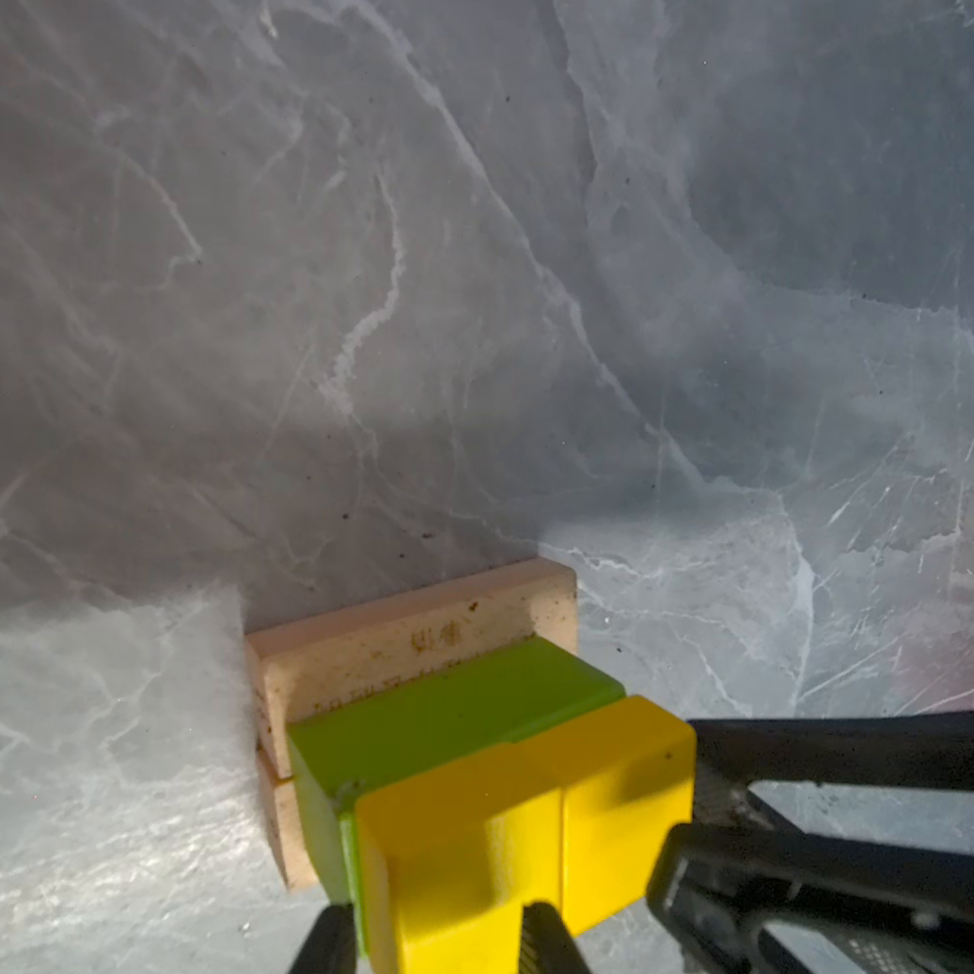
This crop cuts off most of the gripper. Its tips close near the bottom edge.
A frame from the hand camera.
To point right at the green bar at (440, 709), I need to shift one millimetre right and eight millimetres up.
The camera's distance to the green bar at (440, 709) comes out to one hundred twenty-seven millimetres.
